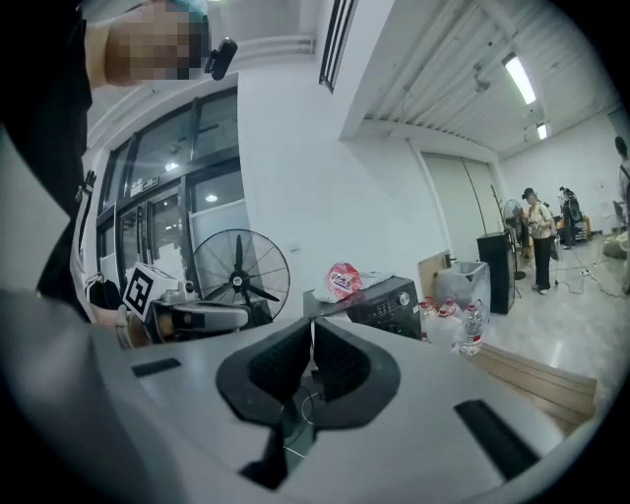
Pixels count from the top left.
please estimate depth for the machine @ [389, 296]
69.1 cm

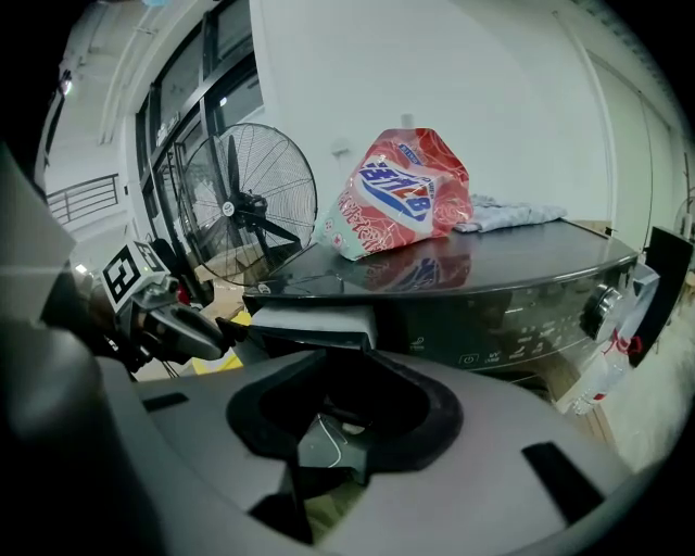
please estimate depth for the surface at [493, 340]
10.8 cm

